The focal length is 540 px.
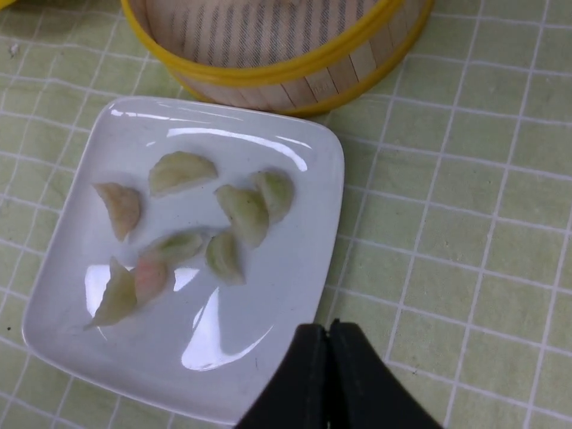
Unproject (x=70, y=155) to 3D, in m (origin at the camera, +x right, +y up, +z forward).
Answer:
(-0.199, 0.054, 0.513)

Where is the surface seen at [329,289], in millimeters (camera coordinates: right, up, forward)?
(32, -56, 403)

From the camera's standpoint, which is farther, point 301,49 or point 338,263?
point 301,49

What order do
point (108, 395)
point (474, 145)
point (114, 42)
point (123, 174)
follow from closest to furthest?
point (474, 145) → point (108, 395) → point (123, 174) → point (114, 42)

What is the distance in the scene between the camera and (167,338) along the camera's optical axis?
42.5 centimetres

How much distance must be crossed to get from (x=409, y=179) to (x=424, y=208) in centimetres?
2.6

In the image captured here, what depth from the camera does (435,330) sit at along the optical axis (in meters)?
0.372

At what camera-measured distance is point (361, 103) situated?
438 mm

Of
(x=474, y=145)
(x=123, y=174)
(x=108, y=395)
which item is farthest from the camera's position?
(x=123, y=174)

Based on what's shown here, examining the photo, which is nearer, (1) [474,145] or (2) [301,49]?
(1) [474,145]

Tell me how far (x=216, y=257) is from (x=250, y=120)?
116 mm

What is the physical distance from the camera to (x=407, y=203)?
40.3 cm

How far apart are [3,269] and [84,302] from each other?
0.099 m

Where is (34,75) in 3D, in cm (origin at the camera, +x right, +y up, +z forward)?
(-25.0, 13.8, 55.4)

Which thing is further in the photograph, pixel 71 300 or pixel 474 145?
pixel 71 300

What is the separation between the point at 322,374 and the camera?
0.304 feet

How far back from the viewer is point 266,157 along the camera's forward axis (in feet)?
1.456

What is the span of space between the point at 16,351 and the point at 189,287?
6.59 inches

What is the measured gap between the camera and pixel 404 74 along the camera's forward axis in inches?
17.05

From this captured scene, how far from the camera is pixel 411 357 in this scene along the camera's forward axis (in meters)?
0.372

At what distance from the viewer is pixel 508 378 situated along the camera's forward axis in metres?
0.350

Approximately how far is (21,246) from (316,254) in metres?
0.278

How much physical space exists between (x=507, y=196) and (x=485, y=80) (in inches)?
3.75
